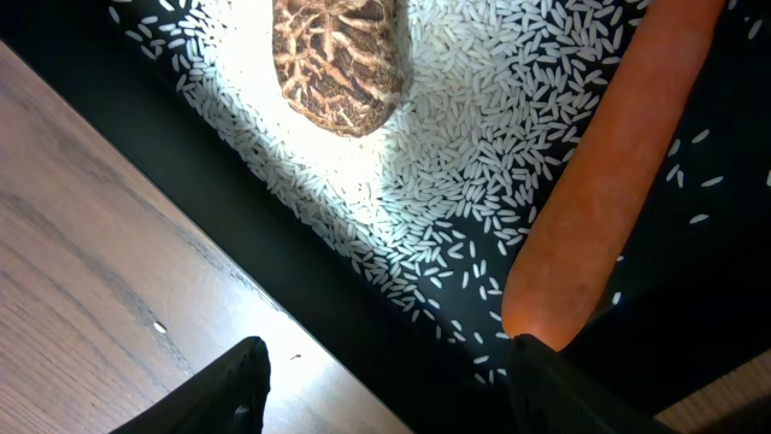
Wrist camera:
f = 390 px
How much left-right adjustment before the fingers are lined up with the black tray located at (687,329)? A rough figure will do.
Estimate: 4 inches right.
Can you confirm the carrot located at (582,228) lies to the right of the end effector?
Yes
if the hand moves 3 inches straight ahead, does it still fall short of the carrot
No
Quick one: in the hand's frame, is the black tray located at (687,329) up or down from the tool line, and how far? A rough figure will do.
Shift 1 inch down.
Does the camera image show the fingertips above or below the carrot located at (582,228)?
The fingertips appear below the carrot located at (582,228) in the camera image.
